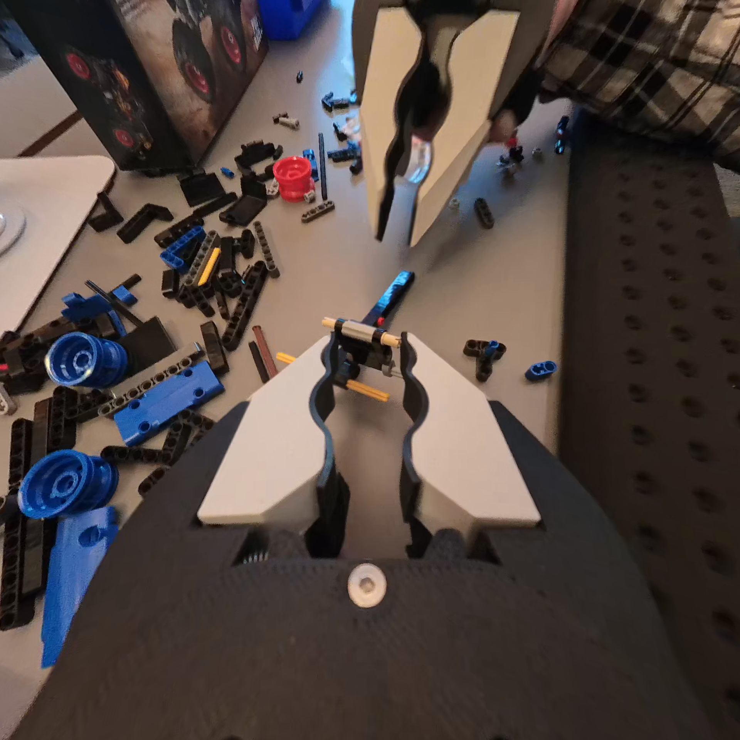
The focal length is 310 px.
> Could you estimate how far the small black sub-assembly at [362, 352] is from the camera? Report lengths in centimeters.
15.1 cm.
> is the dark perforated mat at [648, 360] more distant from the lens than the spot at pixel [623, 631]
Yes.
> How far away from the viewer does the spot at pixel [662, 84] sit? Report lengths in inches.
8.3 in.
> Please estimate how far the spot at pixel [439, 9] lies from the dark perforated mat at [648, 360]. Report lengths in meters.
0.203 m.
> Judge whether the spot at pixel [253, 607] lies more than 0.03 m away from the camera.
Yes.
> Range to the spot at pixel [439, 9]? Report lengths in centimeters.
15.1 cm.
